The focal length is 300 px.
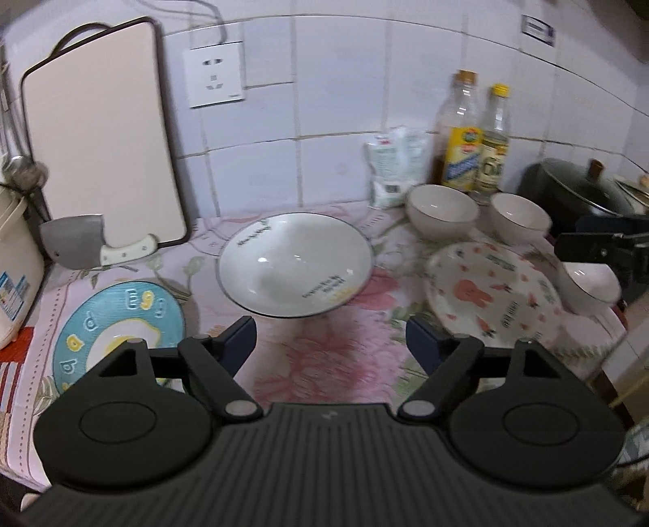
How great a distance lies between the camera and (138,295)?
0.347 meters

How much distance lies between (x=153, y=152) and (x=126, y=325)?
25.1 cm

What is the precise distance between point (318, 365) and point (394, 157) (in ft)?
1.184

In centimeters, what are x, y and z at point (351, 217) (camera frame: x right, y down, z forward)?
(4.2, -5.9, 52.0)

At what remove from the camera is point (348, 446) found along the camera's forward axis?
0.163 ft

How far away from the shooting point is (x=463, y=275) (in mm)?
392

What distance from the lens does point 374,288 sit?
1.278ft

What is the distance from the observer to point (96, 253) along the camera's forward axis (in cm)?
40.7

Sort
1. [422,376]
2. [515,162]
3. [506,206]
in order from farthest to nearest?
[515,162] → [506,206] → [422,376]

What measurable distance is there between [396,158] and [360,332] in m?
0.308

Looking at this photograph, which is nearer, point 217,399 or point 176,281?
point 217,399

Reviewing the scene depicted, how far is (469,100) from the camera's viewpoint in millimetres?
444

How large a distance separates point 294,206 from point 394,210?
0.183 metres

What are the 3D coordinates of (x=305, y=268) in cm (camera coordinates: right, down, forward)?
(-2.9, 2.2, 40.2)

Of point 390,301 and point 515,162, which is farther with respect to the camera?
point 515,162

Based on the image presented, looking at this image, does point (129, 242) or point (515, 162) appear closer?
point (129, 242)

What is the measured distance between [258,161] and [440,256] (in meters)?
0.324

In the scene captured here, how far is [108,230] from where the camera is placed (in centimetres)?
41.2

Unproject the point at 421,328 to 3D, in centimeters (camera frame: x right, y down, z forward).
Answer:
(4.1, 3.4, 12.7)

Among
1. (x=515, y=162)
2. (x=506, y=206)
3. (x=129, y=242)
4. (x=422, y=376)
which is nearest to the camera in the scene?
(x=422, y=376)

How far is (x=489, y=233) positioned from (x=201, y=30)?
57.7 cm

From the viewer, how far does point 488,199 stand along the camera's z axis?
0.562 meters

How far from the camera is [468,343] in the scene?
0.094 meters
